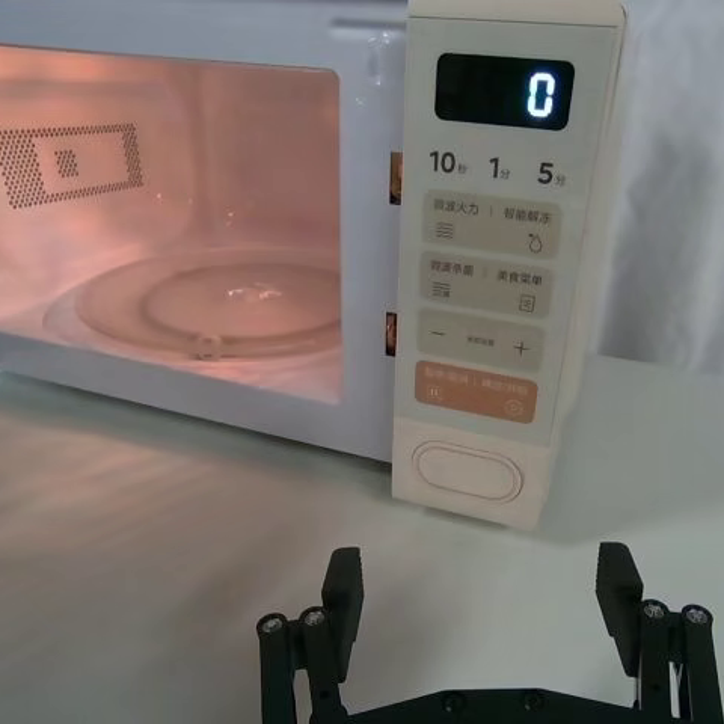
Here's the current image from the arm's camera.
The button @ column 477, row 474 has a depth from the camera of 302 millimetres.
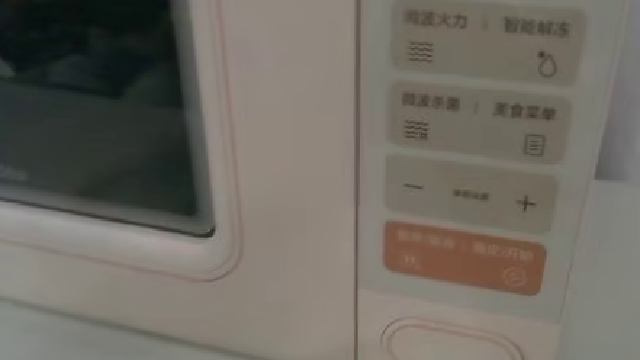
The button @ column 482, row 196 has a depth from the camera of 197 millimetres.
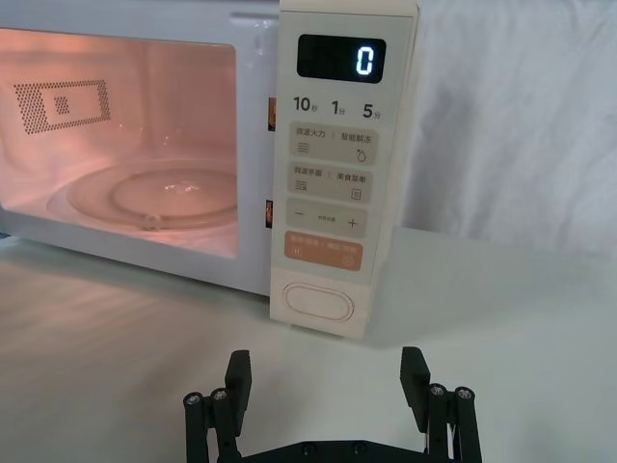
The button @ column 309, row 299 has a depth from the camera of 303 millimetres.
